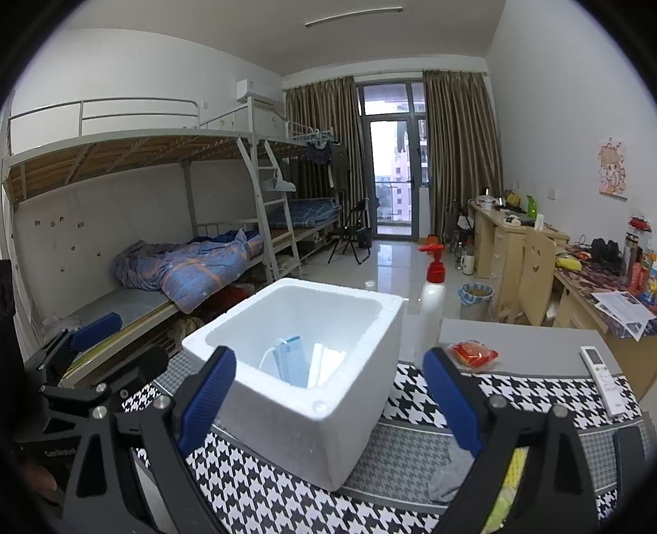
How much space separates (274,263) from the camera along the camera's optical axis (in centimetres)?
196.1

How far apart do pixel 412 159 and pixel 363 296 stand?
3.793 m

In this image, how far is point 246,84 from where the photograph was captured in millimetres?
2477

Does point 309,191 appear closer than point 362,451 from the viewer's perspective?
No

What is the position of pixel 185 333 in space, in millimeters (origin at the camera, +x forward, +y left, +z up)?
(1545, 1017, -381)

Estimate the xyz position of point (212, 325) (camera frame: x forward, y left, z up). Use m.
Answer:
(0.246, 0.124, -0.049)

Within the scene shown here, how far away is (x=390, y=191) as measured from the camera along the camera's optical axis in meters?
3.719

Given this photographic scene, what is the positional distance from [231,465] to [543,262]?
1214 millimetres

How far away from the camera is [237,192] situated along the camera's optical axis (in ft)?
9.786

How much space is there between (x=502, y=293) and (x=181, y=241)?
116.43 inches

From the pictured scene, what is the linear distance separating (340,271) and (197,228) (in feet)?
5.510

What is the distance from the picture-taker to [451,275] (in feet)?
8.265

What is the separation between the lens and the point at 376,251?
3486 mm

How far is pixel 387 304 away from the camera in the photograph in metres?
0.263

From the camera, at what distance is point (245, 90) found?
251.8 cm

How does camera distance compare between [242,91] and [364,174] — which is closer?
[242,91]

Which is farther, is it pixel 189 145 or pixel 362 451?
pixel 189 145
